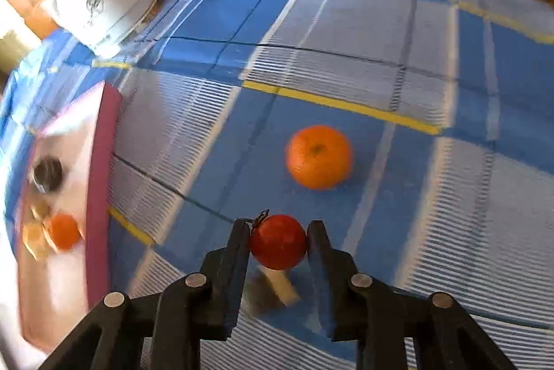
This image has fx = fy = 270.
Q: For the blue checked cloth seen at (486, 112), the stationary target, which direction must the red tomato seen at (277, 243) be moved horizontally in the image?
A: right
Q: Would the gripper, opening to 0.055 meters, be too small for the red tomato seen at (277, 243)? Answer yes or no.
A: no
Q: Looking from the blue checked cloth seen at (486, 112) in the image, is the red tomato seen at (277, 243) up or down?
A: down
